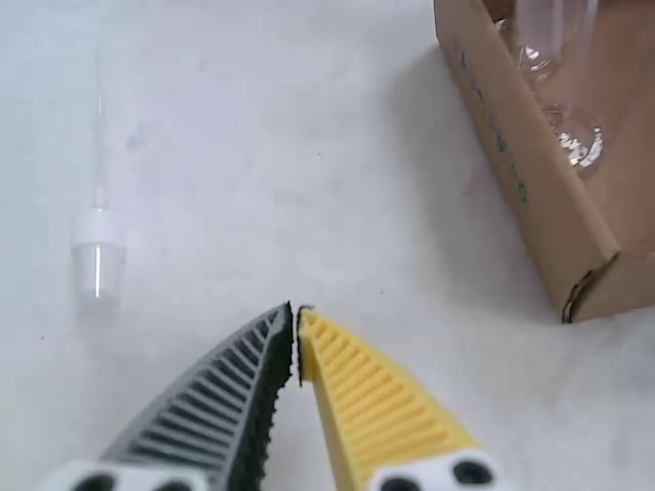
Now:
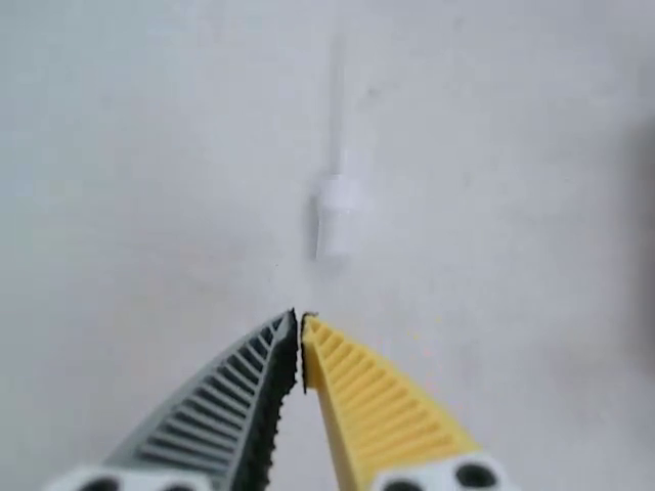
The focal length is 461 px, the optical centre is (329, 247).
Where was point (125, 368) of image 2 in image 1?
out of view
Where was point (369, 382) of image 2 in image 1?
on the gripper
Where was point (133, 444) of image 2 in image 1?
on the gripper
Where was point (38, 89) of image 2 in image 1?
out of view
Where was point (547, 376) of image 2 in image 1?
hidden
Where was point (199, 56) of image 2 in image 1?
out of view
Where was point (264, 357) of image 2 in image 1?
on the gripper
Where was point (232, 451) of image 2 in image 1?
on the gripper
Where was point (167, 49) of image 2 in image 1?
out of view
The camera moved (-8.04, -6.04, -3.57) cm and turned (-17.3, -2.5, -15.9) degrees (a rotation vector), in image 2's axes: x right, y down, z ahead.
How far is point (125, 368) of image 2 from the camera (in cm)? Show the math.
Same point in image 1: out of view, so can't triangulate
Estimated depth ≈ 25.4 cm
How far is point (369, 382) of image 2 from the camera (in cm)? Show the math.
Same point in image 1: it moves with the camera, so can't triangulate
Estimated depth ≈ 10.4 cm
